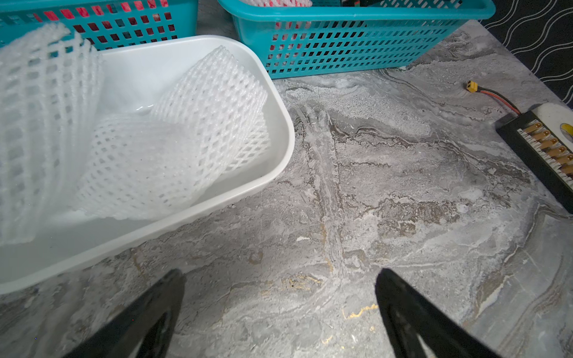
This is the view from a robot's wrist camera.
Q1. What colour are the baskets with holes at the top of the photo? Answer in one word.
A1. Teal

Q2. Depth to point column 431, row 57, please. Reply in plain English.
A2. I'd say 37.1 cm.

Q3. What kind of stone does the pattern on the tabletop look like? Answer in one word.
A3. Marble

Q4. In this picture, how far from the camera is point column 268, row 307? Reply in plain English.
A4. 18.3 cm.

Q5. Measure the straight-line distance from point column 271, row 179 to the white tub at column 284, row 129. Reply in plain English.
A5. Approximately 4.7 cm.

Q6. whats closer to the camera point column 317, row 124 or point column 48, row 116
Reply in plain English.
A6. Going with point column 48, row 116.

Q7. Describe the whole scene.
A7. A gripper's two dark fingers reach over a tabletop with a veined surface. On the left is an open tub holding netted foam pieces, and two baskets with holes in their sides stand along the back. At the right edge is a dark device with wires leading to a small connector.

